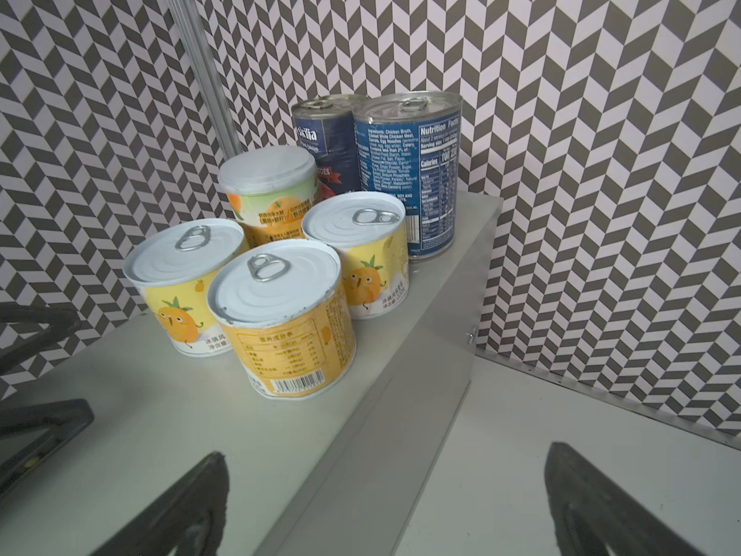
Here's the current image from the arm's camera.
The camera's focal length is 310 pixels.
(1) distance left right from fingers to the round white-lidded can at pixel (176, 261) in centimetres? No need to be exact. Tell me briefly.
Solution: Close to 13 cm to the left.
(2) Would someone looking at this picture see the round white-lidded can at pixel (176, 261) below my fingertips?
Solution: No.
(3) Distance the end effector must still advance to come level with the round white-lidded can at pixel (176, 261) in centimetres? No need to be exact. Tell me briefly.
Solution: About 13 cm along the axis.
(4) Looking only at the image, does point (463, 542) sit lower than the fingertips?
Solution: Yes.
